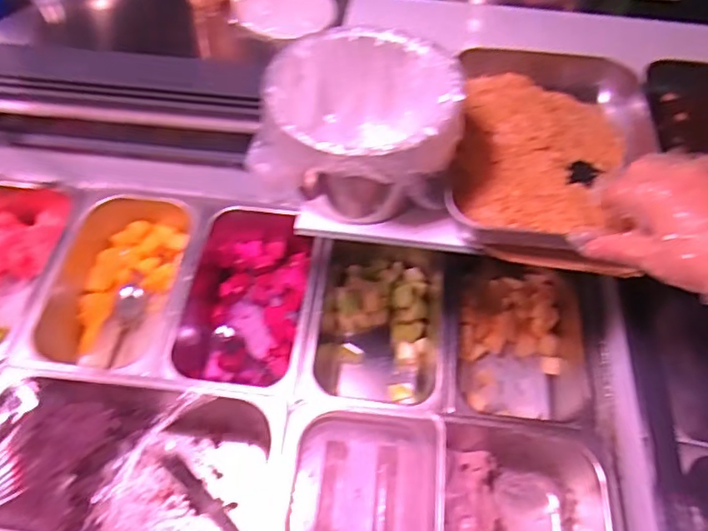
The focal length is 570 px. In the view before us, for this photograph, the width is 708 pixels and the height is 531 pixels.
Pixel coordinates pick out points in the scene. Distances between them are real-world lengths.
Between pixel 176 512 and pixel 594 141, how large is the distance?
1.989 feet

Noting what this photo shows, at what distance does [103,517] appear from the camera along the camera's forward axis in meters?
0.558

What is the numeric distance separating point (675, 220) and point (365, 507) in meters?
0.384

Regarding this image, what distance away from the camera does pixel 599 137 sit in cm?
59.1

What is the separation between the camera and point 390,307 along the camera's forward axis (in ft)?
2.509

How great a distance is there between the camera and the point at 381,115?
22.63 inches

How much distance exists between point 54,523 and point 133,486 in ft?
0.317

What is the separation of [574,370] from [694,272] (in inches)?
13.60

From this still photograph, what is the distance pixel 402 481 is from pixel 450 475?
7.3 cm

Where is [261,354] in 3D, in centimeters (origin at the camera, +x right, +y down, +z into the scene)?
(-11.8, 11.5, 73.2)

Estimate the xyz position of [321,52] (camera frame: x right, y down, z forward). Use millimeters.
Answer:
(-30, -198, 528)

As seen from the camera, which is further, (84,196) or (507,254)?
(84,196)

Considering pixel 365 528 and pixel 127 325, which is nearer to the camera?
pixel 365 528

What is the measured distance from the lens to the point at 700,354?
487mm

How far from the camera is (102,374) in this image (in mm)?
649

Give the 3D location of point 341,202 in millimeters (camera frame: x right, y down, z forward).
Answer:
(-12, -61, 549)

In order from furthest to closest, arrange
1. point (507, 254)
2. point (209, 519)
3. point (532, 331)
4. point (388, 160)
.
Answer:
point (532, 331)
point (209, 519)
point (507, 254)
point (388, 160)

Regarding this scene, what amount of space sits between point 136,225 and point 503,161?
0.518 metres

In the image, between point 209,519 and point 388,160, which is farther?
point 209,519

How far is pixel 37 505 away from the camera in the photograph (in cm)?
58.8

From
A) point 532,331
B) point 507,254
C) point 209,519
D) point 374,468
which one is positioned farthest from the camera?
point 532,331

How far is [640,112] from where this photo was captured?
1.848 ft

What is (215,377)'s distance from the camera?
2.362 ft
